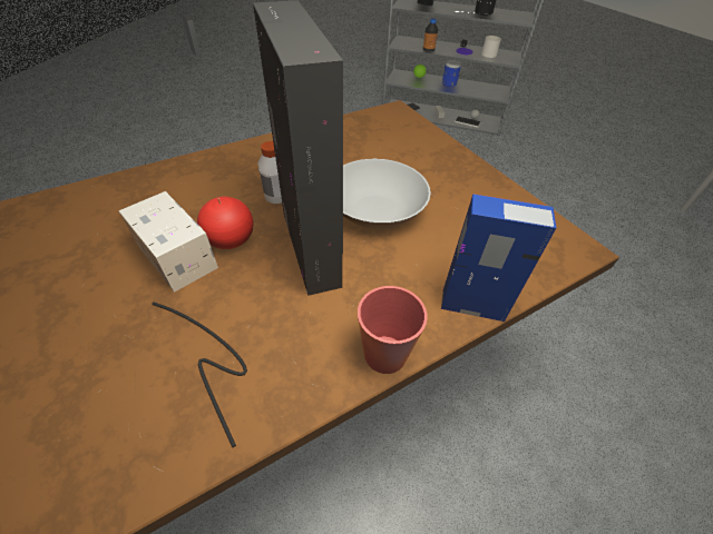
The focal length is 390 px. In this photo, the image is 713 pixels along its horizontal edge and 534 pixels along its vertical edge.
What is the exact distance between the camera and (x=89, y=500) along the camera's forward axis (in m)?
0.386

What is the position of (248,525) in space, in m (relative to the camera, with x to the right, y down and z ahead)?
(-0.261, 0.628, 0.939)

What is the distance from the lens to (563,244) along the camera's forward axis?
2.133ft

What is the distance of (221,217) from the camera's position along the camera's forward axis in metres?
0.566

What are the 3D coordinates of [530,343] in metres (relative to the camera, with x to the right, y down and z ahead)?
(0.587, 0.257, 1.303)

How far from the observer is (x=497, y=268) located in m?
0.471

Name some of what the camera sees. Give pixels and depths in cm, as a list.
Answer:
- bowl [382,193]: 72.1 cm
- box [169,239]: 52.6 cm

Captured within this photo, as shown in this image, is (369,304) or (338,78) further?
(369,304)

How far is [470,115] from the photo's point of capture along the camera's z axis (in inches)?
90.60

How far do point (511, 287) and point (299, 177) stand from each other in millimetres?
295

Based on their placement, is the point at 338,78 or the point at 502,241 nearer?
the point at 338,78

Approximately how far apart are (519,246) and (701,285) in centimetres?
156.4

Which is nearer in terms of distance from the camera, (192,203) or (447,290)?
(447,290)

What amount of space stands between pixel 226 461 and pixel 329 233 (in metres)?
0.280

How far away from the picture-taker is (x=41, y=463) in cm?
40.6

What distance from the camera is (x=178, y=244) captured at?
1.710ft

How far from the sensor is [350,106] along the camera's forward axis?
2405 mm

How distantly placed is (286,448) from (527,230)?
0.358 m
